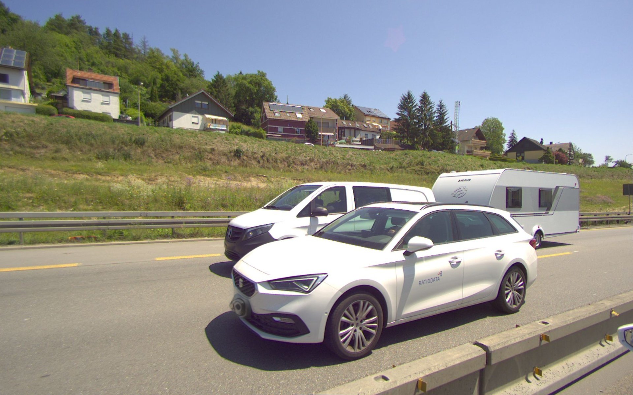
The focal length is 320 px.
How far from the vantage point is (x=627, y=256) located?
894 cm

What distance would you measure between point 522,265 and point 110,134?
3825cm

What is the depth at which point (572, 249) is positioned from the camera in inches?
396

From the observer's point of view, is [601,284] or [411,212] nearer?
[411,212]

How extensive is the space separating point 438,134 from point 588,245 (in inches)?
2769

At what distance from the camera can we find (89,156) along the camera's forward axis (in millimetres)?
30360

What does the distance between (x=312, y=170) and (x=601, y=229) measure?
32758 mm

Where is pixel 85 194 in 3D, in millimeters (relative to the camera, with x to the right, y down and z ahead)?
(-10221, -242, 14230)

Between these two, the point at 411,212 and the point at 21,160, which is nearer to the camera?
the point at 411,212

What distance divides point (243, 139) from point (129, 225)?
118 feet

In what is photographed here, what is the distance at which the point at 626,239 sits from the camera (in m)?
12.9

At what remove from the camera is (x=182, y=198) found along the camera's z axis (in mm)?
15890

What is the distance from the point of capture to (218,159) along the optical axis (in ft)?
127

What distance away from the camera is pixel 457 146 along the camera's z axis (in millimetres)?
79905

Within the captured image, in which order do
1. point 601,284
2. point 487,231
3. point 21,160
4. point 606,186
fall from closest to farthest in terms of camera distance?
point 487,231
point 601,284
point 21,160
point 606,186

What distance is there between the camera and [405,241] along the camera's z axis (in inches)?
151

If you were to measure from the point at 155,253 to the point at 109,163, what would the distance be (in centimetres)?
2543

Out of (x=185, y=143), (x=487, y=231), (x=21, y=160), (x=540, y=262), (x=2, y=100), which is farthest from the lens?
(x=2, y=100)

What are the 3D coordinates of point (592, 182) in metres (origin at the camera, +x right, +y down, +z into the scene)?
(57.30, -3.41, 67.84)

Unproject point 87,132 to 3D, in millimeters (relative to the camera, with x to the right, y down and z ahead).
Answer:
(-22973, -6426, 32190)

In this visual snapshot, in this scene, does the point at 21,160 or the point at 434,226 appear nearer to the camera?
the point at 434,226

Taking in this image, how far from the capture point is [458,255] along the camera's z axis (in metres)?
3.81

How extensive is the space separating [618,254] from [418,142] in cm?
7389
